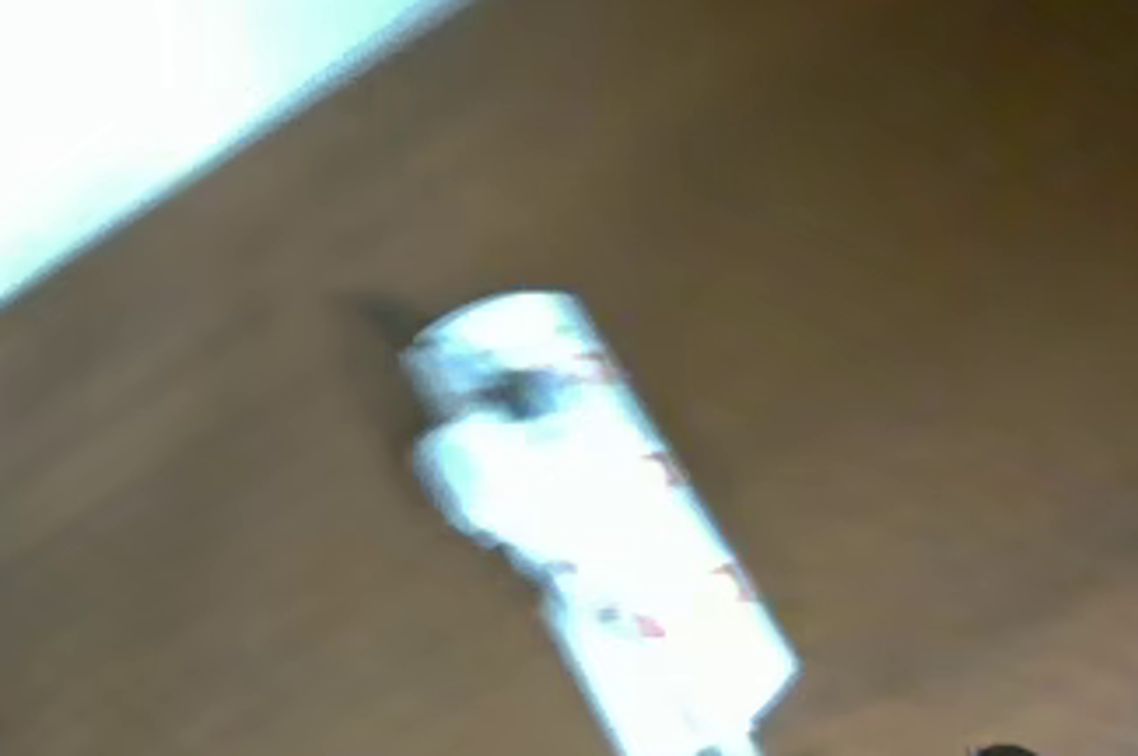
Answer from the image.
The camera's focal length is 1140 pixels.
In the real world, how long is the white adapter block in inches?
About 8.5 inches.
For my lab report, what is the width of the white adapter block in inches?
It's about 3.1 inches across.
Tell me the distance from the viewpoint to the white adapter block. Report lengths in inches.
Looks like 17.4 inches.
